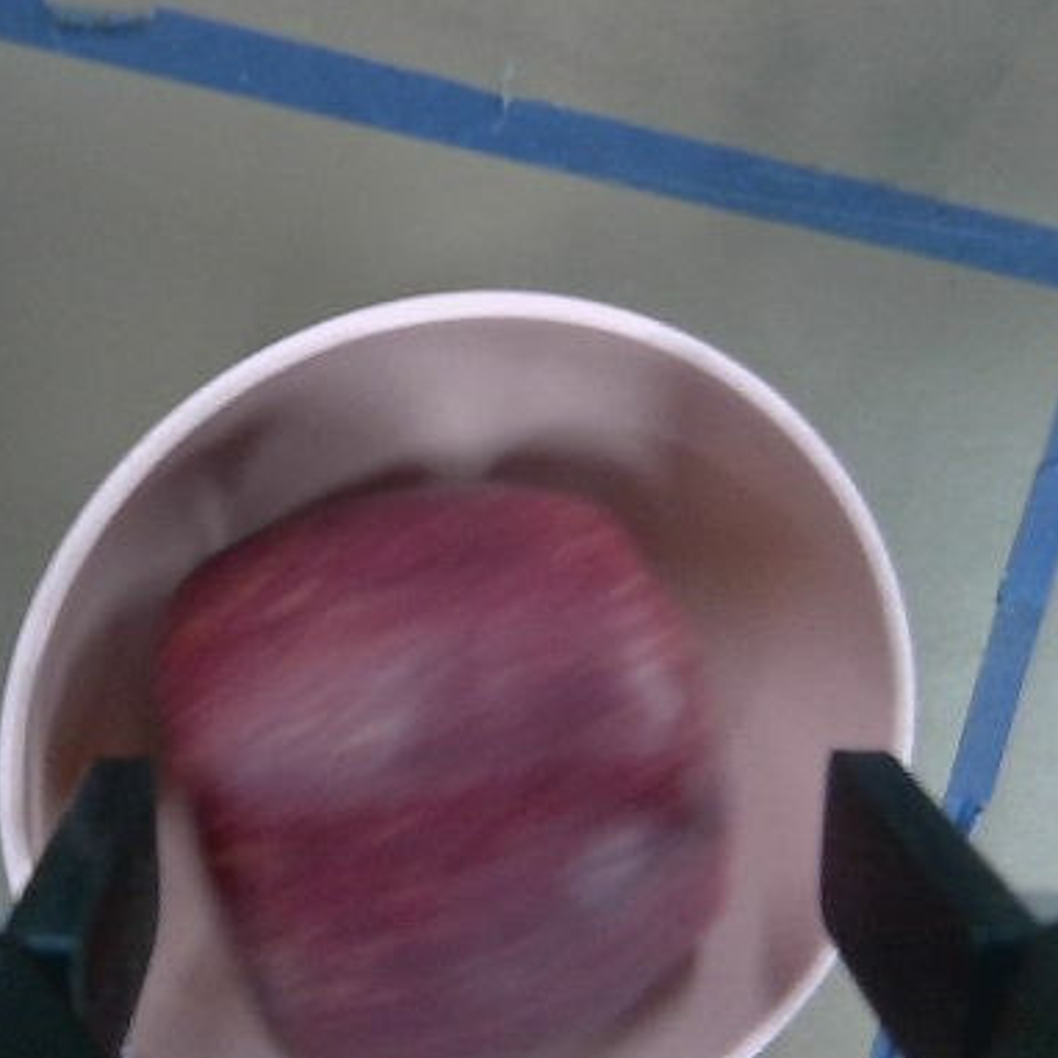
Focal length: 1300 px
- How wide is the dark red apple, for grasping purposes?
1: 22.9cm
2: 42.5cm
3: 12.3cm
4: 6.7cm
- 4
- Which object lies further away from the lens, the small pink bowl or the dark red apple?
1: the dark red apple
2: the small pink bowl
- 2
